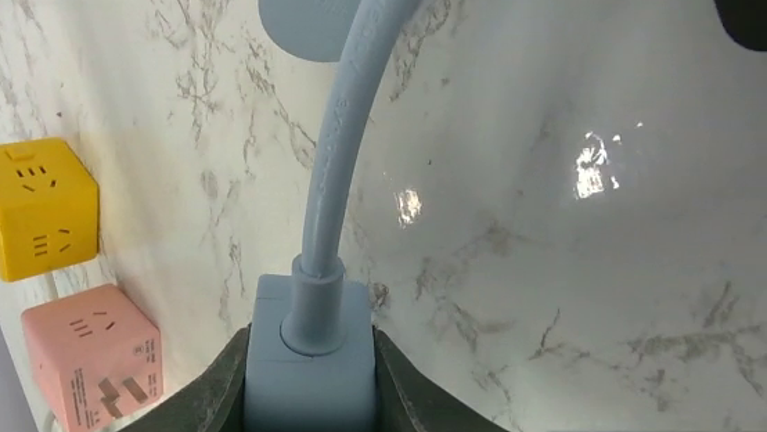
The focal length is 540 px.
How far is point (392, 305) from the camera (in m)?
0.171
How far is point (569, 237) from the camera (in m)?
0.123
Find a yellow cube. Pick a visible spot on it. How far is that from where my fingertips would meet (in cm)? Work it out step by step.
Where the fingertips would meet: pixel (314, 341), depth ≈ 14.9 cm
Yellow cube: pixel (33, 195), depth ≈ 30.3 cm
Forward = object depth - fingertip depth = 30.3 - 14.9 = 15.4 cm
Right of the fingertips ≈ -16.0 cm
Down from the fingertips ≈ -6.0 cm
Distance = √(forward² + right² + down²) = √(15.4² + (-16.0)² + (-6.0)²) = 23.0 cm
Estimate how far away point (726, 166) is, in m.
0.098
